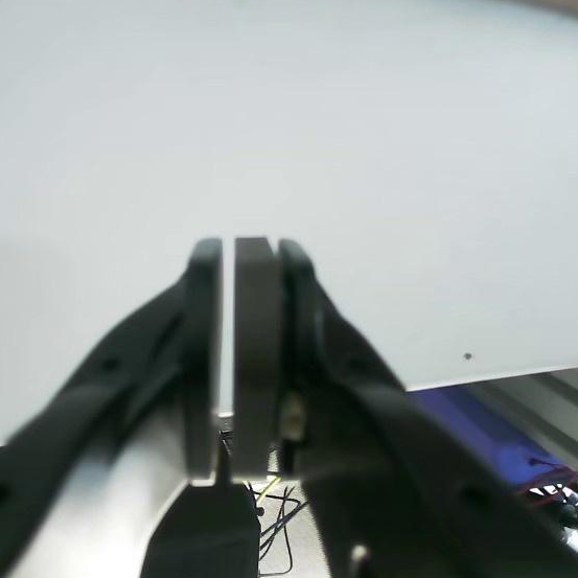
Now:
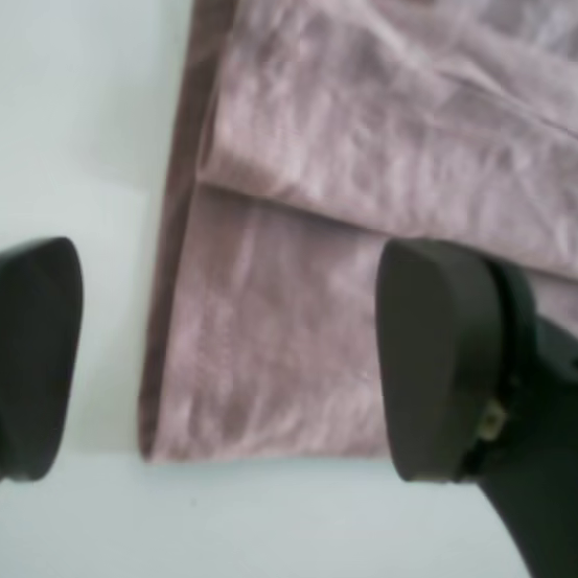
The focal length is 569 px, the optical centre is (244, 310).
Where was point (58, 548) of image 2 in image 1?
[63, 65]
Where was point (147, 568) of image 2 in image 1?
[175, 114]
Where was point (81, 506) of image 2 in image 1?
[91, 8]
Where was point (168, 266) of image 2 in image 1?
out of view
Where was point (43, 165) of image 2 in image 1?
out of view
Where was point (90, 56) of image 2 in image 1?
out of view
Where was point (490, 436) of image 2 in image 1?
on the gripper
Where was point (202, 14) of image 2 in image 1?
out of view
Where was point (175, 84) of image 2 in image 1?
out of view
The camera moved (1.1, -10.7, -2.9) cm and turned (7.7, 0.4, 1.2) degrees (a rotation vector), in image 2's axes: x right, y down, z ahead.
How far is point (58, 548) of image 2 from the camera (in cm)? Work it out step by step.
Same point in image 1: (63, 65)
Lens distortion: small
Corrected for the turn = (63, 65) rotated by (-7.7, -0.4, -1.2) degrees = (63, 154)
Disparity in y = 154 - 548 = -394 px
Pixels from centre = 154 - 310 = -156 px
Depth = (focal length * move down - pixels from centre * move ahead) / disparity = (569 * (-10.7) - (-156) * (-2.9)) / (-394) = (-6088.3 - 452.4) / (-394) = -6540.7 / (-394) = 16.6 cm
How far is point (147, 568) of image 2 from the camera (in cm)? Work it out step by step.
Same point in image 1: (175, 114)
Lens distortion: small
Corrected for the turn = (175, 114) rotated by (-7.7, -0.4, -1.2) degrees = (170, 198)
Disparity in y = 198 - 568 = -370 px
Pixels from centre = 198 - 310 = -112 px
Depth = (focal length * move down - pixels from centre * move ahead) / disparity = (569 * (-10.7) - (-112) * (-2.9)) / (-370) = (-6088.3 - 324.8) / (-370) = -6413.1 / (-370) = 17.3 cm
